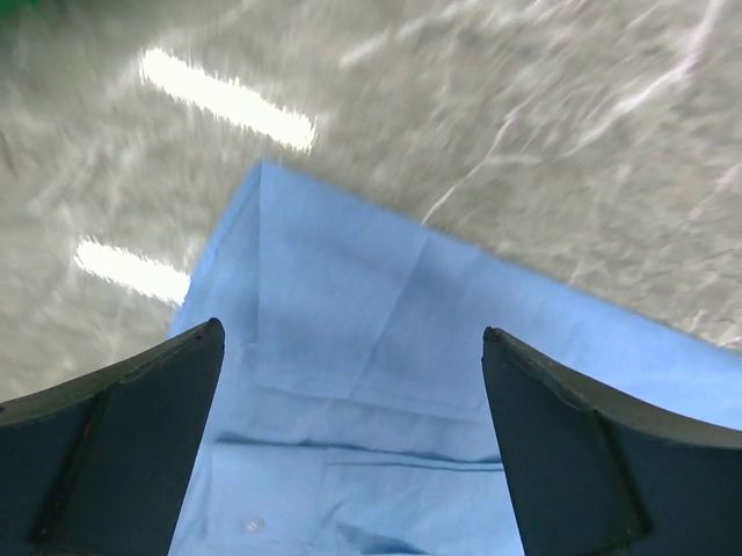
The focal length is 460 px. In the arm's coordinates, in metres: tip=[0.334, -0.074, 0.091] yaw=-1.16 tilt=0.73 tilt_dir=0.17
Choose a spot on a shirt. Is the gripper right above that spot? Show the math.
Shirt: pixel (337, 256)
Where the gripper would land: (326, 290)
Gap right in the image ≈ 0.005 m
Gap up in the image ≈ 0.016 m
Image right, in the arm's axes = (cos(yaw), sin(yaw)) = (cos(-1.16), sin(-1.16)) = (0.399, -0.917)
Image up, in the arm's axes = (-sin(yaw), cos(yaw)) = (0.917, 0.399)
Move = gap right · image right + gap up · image up = 0.005 · (0.399, -0.917) + 0.016 · (0.917, 0.399) = (0.017, 0.002) m
New position = tip + move = (0.334, -0.074) + (0.017, 0.002) = (0.351, -0.072) m
Distance to move = √(0.017² + 0.002²) = 0.017 m
Lined up (within 0.02 m)? 0.017 < 0.02, so yes
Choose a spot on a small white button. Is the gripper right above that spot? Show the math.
Small white button: pixel (249, 525)
Where the gripper would land: (326, 290)
Gap right in the image ≈ -0.042 m
Gap up in the image ≈ -0.129 m
Image right, in the arm's axes = (cos(yaw), sin(yaw)) = (cos(-1.16), sin(-1.16)) = (0.399, -0.917)
Image up, in the arm's axes = (-sin(yaw), cos(yaw)) = (0.917, 0.399)
Move = gap right · image right + gap up · image up = -0.042 · (0.399, -0.917) + (-0.129) · (0.917, 0.399) = (-0.135, -0.013) m
New position = tip + move = (0.334, -0.074) + (-0.135, -0.013) = (0.199, -0.087) m
Distance to move = √((-0.135)² + (-0.013)²) = 0.136 m
Lined up (within 0.02 m)? 0.136 ≥ 0.02, so no
